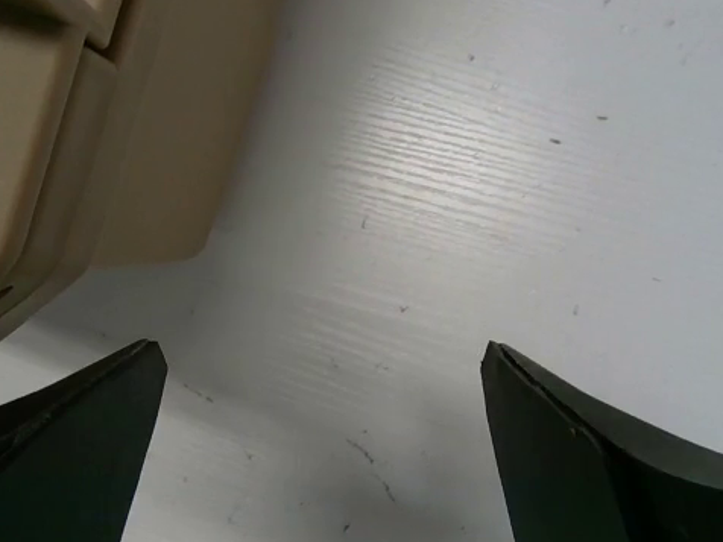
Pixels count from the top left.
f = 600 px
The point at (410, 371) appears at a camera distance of 264 millimeters.
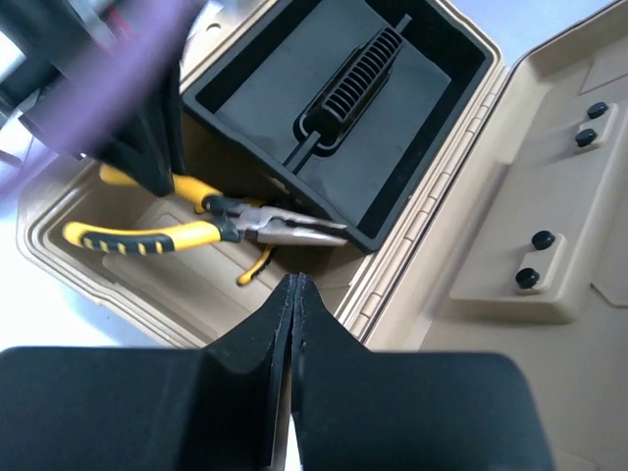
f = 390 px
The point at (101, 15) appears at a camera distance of 147 millimeters.
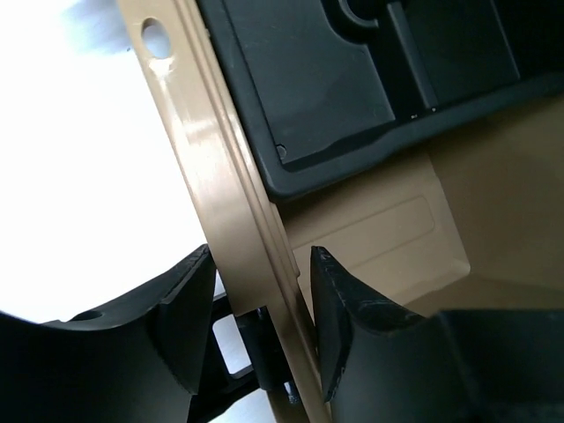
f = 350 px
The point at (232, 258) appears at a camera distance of 129 millimeters.
